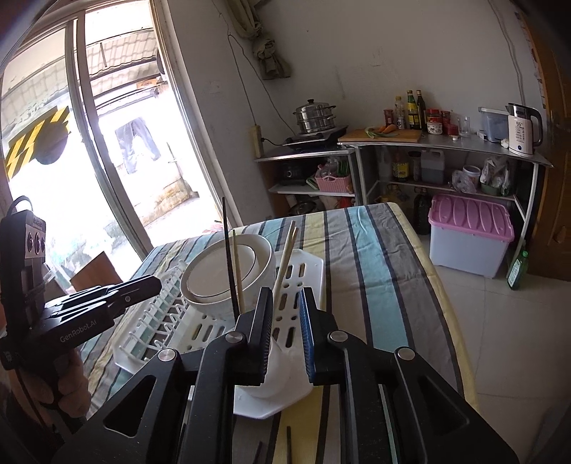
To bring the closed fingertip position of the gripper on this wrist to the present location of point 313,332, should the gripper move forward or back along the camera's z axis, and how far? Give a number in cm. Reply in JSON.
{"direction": "back", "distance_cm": 4.7}

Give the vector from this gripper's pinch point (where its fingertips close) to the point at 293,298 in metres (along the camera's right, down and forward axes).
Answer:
(0.013, 0.052, 0.196)

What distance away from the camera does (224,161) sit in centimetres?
133.5

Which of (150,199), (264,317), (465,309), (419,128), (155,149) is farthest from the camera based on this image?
(150,199)

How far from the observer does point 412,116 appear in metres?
1.03

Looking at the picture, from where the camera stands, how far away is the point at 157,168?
2620 mm

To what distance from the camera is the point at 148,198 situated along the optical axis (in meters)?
2.63

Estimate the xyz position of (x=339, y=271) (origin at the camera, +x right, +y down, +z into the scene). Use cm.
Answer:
(9.3, 5.3, 35.8)

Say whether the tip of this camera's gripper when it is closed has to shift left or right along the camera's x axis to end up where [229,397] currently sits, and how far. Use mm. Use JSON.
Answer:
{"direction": "left", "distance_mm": 18}

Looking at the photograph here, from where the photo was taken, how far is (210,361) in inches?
2.47

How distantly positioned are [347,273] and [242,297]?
0.609 feet

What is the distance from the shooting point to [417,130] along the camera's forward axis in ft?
3.26

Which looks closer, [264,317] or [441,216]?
[264,317]

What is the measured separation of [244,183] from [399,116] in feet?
3.79

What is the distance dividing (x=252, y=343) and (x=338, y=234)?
0.39 metres

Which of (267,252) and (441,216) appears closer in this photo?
(267,252)

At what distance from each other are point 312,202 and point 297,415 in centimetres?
157.7

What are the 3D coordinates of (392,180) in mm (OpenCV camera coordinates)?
(710, -386, 1284)

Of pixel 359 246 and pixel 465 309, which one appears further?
pixel 465 309

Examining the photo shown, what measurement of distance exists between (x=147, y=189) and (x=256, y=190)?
1999 mm

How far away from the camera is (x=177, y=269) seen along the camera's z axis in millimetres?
459

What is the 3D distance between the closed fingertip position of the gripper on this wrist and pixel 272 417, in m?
0.17

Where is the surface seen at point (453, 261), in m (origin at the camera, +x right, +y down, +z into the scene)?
(0.972, 0.127, 0.977)

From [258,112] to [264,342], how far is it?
1645 mm

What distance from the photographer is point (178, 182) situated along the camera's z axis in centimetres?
311.7

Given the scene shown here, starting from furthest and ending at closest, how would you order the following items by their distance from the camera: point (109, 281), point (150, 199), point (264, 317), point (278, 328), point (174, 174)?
1. point (174, 174)
2. point (150, 199)
3. point (109, 281)
4. point (278, 328)
5. point (264, 317)

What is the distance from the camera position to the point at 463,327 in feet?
2.42
